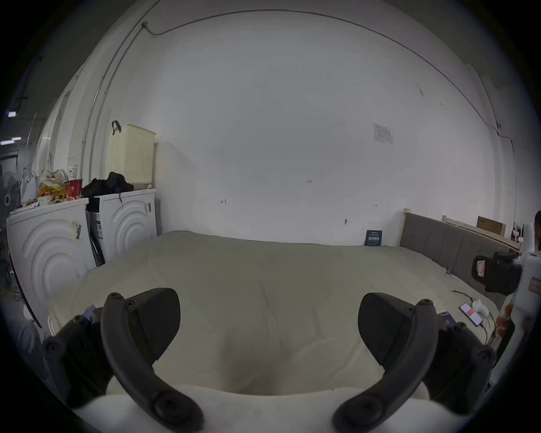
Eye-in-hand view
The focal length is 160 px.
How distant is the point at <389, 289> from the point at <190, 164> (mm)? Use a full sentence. The point at <389, 289> lies at a distance from the point at <190, 164> of about 1548 mm.
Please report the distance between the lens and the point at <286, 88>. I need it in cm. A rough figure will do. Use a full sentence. The point at <286, 88> appears at a camera distance of 102 cm.
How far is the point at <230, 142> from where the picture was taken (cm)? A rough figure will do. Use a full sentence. Along the camera's viewing axis, the point at <230, 142> is 112 cm out.
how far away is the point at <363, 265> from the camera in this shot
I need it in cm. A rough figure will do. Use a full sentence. In this image, the depth of the point at <363, 265> is roughly 81 cm.
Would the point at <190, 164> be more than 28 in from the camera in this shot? Yes.
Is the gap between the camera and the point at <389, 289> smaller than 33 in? Yes.
